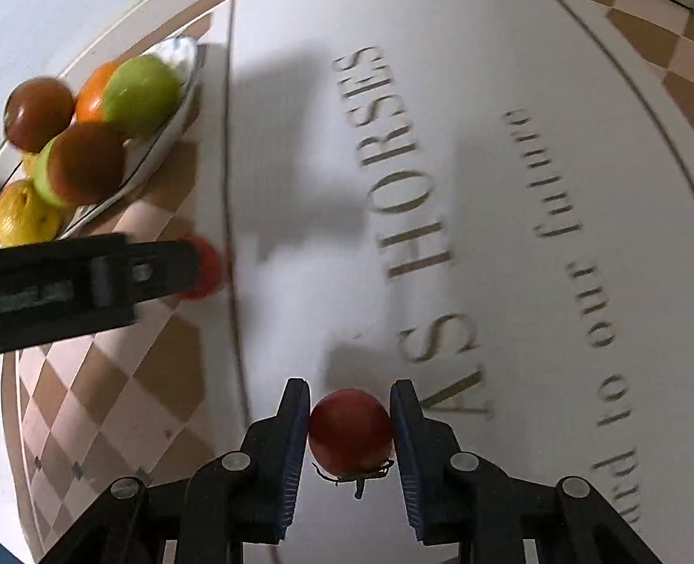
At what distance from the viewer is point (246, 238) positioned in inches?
7.15

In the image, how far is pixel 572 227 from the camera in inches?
5.18

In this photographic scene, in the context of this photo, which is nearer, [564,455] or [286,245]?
[564,455]

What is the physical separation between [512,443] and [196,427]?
14.5 cm

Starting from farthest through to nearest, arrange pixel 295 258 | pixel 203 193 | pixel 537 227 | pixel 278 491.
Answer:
pixel 203 193 > pixel 295 258 > pixel 537 227 > pixel 278 491

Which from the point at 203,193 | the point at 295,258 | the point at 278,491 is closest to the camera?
the point at 278,491

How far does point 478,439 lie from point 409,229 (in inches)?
3.50

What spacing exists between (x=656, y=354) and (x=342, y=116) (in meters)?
0.18

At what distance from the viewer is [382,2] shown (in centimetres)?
19.8

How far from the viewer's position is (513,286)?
0.14 m

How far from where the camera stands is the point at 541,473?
0.378 feet

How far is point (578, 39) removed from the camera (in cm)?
14.7

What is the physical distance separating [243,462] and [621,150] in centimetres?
18.6

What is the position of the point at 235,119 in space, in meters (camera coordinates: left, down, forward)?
(0.069, -0.101, 0.209)

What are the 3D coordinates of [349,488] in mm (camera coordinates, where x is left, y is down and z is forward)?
(-1, 84, 136)

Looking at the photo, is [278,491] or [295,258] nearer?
[278,491]

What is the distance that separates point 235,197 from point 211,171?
1.21 inches

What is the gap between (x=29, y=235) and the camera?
0.21m

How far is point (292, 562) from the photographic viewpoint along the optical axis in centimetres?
13.4

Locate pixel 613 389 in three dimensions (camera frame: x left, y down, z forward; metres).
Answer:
(-0.102, 0.040, 0.113)

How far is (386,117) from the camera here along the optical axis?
0.17 m

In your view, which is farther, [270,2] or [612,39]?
[270,2]

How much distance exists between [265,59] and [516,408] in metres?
0.25
